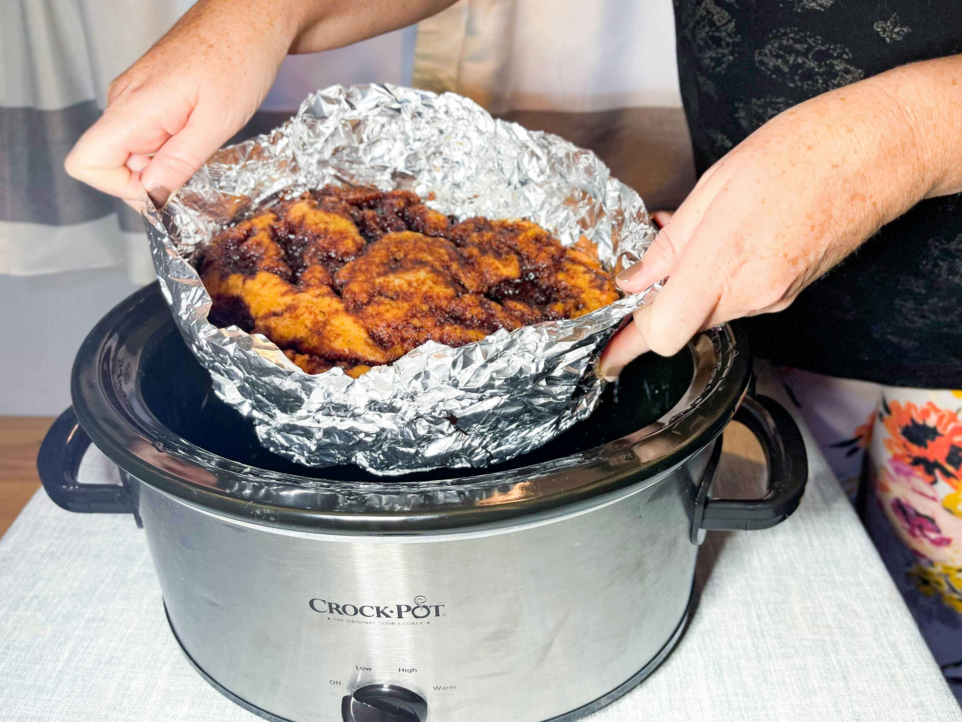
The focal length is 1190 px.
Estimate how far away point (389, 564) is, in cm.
54.8
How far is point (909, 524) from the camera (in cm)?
85.4
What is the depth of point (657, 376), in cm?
68.2
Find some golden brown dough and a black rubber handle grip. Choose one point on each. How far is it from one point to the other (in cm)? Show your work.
Golden brown dough: pixel (389, 278), depth ≈ 64.9 cm
Black rubber handle grip: pixel (779, 472), depth ≈ 63.8 cm
Offset across the image ≈ 23.4 cm
Depth offset = 64.9 - 63.8 = 1.1 cm
Distance = √(offset across the image² + depth offset²) = √(23.4² + 1.1²) = 23.4 cm
